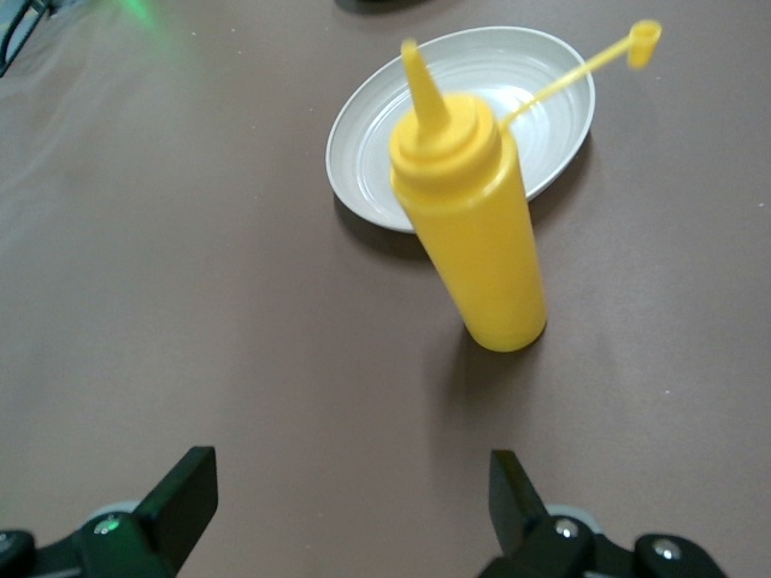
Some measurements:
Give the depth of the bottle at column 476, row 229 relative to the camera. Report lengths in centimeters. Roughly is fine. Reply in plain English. The depth of the bottle at column 476, row 229 is 17 centimeters.
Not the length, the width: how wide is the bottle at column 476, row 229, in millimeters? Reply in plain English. The real-world width of the bottle at column 476, row 229 is close to 45 millimeters.
